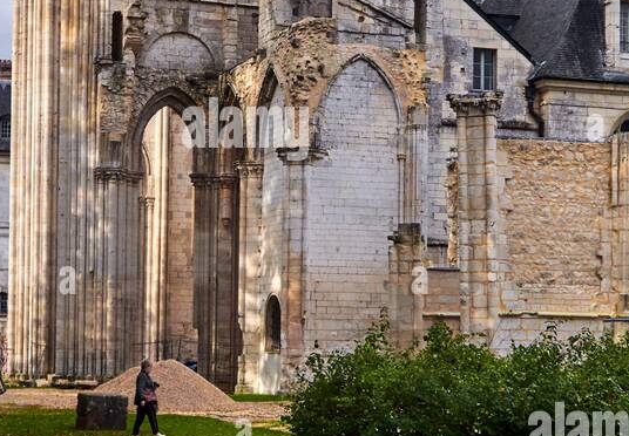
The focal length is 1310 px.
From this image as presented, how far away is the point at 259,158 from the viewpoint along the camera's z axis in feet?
101

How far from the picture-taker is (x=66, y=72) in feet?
117

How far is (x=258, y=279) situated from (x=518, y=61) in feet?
34.1

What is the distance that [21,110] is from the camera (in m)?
37.5

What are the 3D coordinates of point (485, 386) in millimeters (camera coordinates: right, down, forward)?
(1369, 1353, 10704)

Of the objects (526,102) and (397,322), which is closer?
(397,322)

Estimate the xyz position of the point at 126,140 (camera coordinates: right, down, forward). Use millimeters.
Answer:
(-4943, -2047, 34245)

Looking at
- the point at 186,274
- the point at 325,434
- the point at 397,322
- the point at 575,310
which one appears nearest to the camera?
the point at 325,434

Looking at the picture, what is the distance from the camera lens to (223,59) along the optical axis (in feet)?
115

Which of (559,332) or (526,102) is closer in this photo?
(559,332)

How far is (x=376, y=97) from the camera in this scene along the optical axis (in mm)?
29272

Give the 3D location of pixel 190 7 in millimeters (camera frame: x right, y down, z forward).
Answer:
(-3282, -5582, 34586)

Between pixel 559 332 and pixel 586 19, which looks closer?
pixel 559 332

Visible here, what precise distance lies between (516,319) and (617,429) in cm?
1683

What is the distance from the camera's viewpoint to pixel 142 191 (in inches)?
1473

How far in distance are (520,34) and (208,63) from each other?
9.54 metres

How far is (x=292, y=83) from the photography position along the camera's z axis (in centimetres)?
2864

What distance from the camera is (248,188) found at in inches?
1225

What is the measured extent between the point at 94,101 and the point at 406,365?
24864 millimetres

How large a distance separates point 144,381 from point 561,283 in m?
15.7

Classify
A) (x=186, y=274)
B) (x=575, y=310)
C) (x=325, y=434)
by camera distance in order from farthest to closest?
(x=186, y=274) → (x=575, y=310) → (x=325, y=434)

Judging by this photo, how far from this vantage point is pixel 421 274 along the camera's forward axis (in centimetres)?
2609

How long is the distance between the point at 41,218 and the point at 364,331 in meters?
11.1
